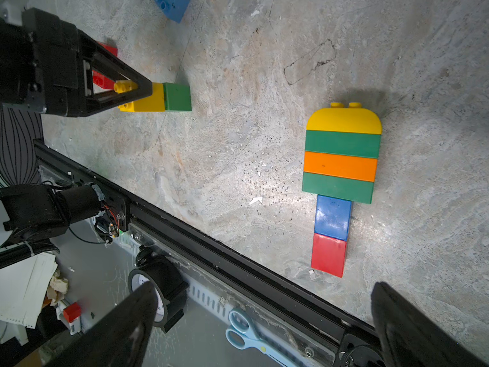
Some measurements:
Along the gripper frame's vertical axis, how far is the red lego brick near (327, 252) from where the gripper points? down: 78 mm
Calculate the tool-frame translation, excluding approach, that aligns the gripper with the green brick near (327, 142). right: 59 mm / up: 22 mm
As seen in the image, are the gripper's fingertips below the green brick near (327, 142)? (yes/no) yes
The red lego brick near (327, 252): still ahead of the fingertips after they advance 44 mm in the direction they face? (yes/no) yes
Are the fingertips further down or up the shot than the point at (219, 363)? up
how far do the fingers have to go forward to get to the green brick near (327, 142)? 128 mm
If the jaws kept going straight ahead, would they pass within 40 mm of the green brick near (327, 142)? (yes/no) no
